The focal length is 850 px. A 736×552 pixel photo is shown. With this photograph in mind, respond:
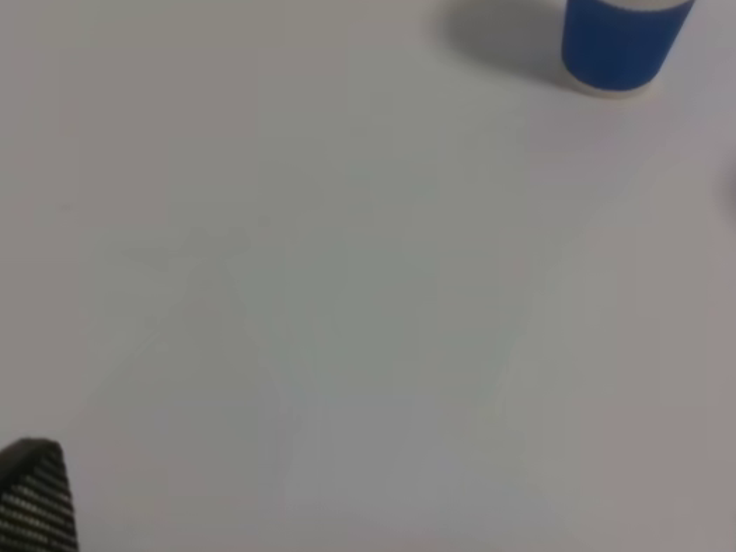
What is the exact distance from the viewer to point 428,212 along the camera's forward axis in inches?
16.92

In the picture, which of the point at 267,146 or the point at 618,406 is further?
the point at 267,146

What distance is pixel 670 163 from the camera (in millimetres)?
457

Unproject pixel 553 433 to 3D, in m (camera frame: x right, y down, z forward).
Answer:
(0.075, 0.064, 0.348)

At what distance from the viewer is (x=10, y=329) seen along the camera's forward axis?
37.5 centimetres

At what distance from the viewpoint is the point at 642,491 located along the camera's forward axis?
0.33 m

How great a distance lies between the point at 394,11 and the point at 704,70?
189mm

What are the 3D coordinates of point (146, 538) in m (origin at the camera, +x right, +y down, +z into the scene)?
(-0.082, 0.097, 0.313)

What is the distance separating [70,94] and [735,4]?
1.350ft

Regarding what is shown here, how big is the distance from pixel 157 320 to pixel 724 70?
0.36 meters

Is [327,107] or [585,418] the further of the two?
[327,107]

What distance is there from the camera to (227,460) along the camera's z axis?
1.101 ft

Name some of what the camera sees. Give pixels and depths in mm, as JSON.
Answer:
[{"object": "blue cup", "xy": [627, 23], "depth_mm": 443}]

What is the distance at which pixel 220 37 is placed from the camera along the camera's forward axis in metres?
0.53

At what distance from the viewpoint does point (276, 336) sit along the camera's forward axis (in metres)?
0.38

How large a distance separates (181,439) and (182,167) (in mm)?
164

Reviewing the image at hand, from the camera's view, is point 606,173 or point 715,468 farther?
point 606,173

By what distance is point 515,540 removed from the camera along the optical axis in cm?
31.7
